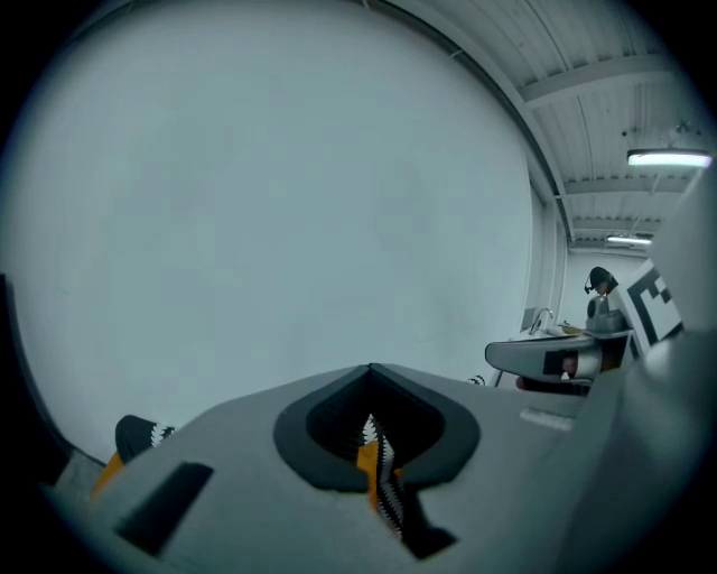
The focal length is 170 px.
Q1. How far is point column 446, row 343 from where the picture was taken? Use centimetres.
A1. 60.2 cm

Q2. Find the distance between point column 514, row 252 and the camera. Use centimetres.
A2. 81.5 cm

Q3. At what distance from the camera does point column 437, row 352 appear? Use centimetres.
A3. 58.6 cm

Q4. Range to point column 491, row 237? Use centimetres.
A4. 66.9 cm

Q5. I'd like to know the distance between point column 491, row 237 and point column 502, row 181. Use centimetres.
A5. 41.7 cm

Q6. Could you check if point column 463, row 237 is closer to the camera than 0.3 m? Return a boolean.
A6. false

